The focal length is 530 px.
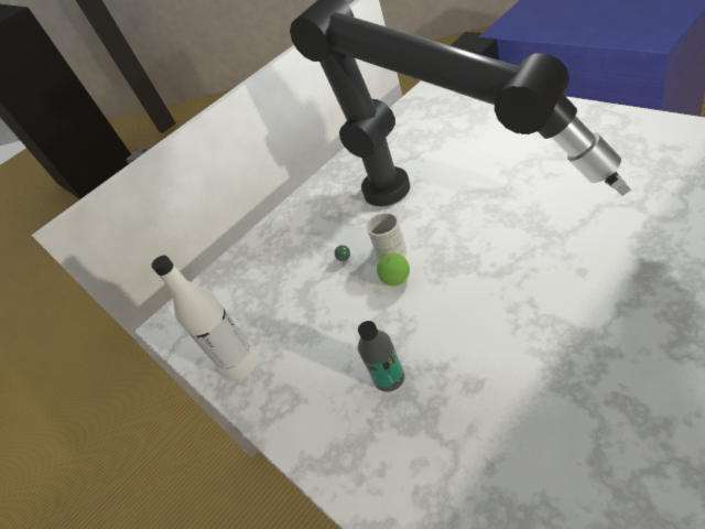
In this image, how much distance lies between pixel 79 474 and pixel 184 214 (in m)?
1.333

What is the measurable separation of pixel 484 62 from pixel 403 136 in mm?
583

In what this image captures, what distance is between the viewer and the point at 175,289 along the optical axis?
34.64 inches

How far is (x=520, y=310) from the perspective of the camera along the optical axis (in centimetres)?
95.4

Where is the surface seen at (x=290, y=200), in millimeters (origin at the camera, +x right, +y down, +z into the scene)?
(-164, -170, 1396)

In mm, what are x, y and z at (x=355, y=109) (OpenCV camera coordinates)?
(6, -325, 1111)

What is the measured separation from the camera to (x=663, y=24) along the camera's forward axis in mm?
1920

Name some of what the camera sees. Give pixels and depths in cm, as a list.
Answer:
- mug [389, 239]: 107.8 cm
- bottle [379, 357]: 84.7 cm

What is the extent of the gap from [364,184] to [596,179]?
1.803 ft

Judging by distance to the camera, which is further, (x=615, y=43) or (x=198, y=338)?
(x=615, y=43)

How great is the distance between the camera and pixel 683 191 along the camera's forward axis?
3.386ft

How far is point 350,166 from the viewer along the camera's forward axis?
141.9cm

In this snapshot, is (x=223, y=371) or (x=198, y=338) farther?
(x=223, y=371)

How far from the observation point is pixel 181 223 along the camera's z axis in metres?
1.365

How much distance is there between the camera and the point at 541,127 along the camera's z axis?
2.755ft

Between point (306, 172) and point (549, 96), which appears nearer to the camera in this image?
point (549, 96)

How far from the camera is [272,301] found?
115.5 centimetres

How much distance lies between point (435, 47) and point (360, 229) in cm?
45.4
